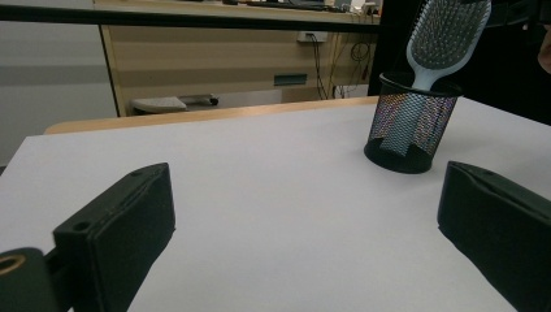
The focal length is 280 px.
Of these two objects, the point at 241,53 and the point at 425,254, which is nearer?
the point at 425,254

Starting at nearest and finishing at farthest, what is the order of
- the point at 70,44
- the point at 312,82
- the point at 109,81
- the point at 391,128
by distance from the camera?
1. the point at 391,128
2. the point at 70,44
3. the point at 109,81
4. the point at 312,82

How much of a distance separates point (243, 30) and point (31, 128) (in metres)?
1.002

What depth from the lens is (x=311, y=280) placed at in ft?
0.632

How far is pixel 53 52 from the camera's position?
1.082 metres

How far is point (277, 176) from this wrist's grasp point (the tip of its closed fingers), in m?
0.189

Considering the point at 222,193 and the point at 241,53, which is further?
the point at 241,53

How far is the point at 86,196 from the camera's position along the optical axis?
9.80 inches

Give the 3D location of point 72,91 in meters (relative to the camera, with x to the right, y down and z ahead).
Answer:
(-0.846, -0.268, 1.161)

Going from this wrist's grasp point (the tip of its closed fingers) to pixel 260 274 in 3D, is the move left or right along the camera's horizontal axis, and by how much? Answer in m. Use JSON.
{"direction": "left", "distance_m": 0.020}

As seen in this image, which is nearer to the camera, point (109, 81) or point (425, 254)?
point (425, 254)

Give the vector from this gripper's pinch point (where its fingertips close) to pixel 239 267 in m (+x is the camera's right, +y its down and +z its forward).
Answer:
(-0.035, 0.070, 0.084)

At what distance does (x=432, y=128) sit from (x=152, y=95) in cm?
132.9

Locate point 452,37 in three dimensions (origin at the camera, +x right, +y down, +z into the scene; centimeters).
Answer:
(20.3, -13.7, 32.1)

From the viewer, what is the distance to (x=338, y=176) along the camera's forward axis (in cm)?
31.1

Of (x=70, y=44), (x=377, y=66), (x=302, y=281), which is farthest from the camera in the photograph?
(x=377, y=66)

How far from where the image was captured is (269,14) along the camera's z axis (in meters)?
1.354

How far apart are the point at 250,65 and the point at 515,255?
151.4 centimetres

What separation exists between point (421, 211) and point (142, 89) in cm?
135.3

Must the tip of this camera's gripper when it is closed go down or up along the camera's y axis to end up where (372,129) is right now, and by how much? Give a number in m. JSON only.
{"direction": "up", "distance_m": 0.041}

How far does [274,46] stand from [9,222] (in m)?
1.420

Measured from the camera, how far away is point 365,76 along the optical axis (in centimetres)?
181.9

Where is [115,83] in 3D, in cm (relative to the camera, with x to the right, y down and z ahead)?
(-71.6, -32.2, 124.7)

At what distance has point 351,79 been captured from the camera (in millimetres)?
1781

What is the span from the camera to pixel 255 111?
52.0 centimetres

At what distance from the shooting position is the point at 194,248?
209 mm

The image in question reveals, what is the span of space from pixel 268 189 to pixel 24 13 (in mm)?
966
